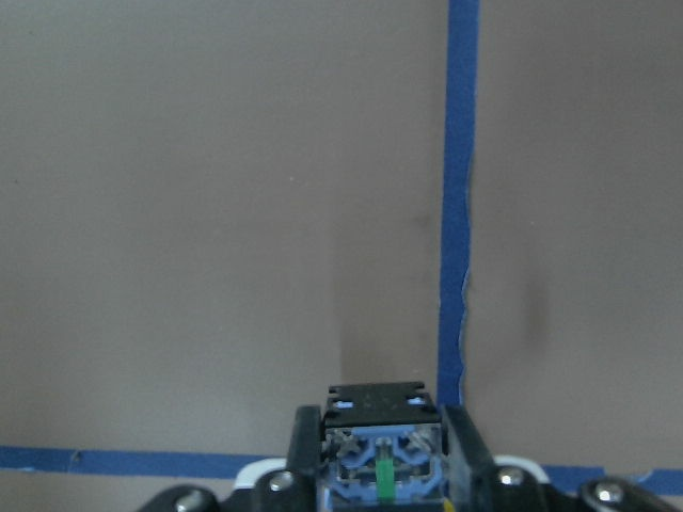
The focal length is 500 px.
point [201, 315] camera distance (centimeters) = 17.8
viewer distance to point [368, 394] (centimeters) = 16.2
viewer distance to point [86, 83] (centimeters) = 17.2
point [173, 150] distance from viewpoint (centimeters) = 17.2
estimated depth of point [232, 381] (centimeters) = 18.0
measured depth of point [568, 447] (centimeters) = 17.2
